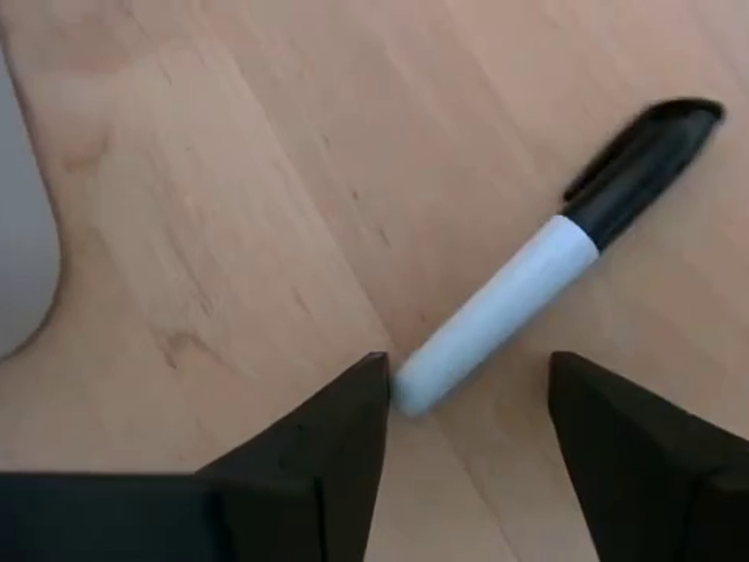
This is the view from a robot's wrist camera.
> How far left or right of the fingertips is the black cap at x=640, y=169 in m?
Right: 0.032 meters
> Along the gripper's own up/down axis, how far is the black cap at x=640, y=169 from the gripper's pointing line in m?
Up: 0.043 meters
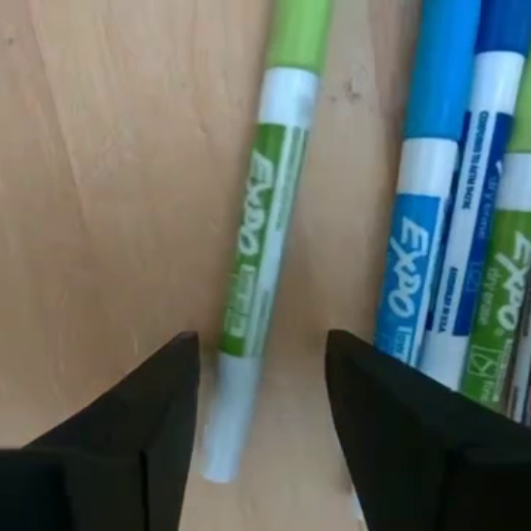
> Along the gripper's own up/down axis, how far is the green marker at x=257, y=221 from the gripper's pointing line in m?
Up: 0.031 meters
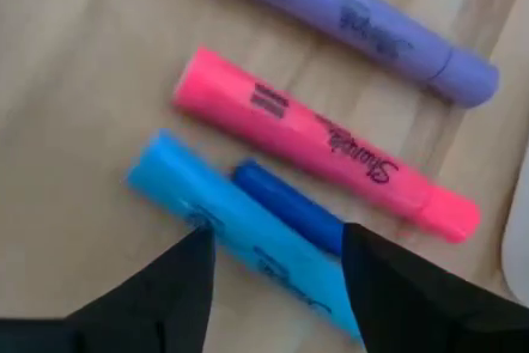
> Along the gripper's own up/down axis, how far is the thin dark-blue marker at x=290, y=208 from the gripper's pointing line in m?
Up: 0.005 meters
